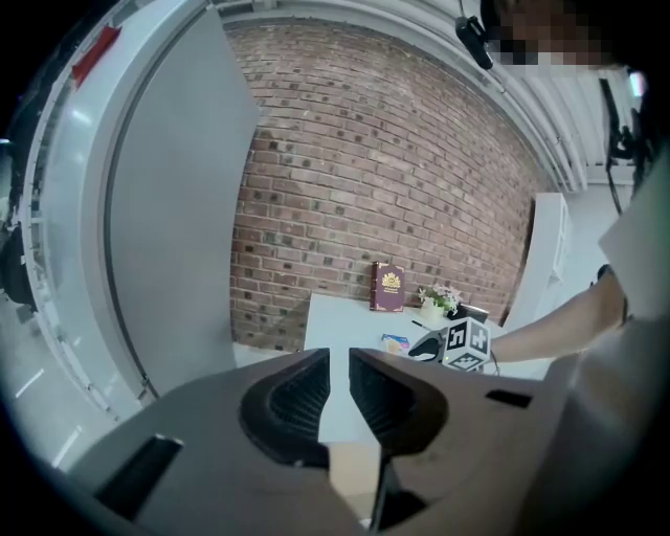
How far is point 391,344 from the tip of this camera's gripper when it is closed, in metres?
0.43

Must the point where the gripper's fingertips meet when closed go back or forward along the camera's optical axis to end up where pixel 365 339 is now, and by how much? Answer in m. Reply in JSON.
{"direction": "forward", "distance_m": 0.361}

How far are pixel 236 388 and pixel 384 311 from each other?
27.81 inches

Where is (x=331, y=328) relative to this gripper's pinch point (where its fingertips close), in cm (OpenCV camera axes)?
(-2.1, 14.9, 39.1)

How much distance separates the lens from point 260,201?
618 millimetres

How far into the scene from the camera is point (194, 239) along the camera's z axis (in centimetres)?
34.4

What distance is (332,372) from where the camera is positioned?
1.062 ft

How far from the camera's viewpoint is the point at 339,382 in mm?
297

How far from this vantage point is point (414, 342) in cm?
48.9

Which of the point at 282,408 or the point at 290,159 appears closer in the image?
the point at 282,408

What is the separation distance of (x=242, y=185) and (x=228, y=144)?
0.775 ft

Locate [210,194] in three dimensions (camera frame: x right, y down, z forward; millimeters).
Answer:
(-366, -215, 371)

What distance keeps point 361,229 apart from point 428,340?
517mm

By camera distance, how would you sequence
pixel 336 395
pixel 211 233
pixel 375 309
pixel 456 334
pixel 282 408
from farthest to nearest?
pixel 375 309 > pixel 211 233 > pixel 336 395 > pixel 456 334 > pixel 282 408

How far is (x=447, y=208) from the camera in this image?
0.72 m

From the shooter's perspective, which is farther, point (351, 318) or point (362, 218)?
point (362, 218)

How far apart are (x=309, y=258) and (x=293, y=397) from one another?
2.145 feet

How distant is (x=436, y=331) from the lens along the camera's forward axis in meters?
0.34

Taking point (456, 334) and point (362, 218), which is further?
point (362, 218)

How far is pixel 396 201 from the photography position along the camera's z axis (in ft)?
2.25

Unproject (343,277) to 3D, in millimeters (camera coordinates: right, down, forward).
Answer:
(41, 52, 745)

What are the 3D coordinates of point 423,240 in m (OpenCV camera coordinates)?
(0.455, -0.138, 0.748)

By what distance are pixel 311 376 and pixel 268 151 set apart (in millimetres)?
797

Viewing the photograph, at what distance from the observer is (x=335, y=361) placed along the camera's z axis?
0.36 metres

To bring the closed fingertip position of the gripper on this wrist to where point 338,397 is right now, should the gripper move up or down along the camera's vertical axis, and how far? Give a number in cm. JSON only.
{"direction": "down", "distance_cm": 20.5}

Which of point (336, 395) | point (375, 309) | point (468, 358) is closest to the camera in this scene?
point (468, 358)

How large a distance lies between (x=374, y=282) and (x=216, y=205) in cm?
66.9
